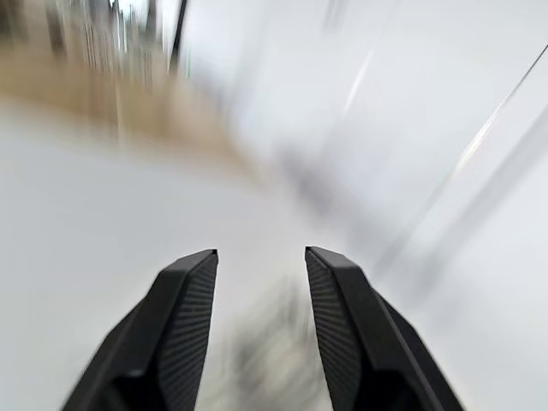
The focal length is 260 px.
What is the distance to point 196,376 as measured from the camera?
0.070 meters

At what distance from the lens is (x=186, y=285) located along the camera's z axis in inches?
2.76

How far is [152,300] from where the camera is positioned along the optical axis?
6.6cm

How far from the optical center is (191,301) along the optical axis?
2.77 inches

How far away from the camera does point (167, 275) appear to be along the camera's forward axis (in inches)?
2.89

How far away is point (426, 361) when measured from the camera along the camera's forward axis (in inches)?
2.34

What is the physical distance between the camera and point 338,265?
7.5cm
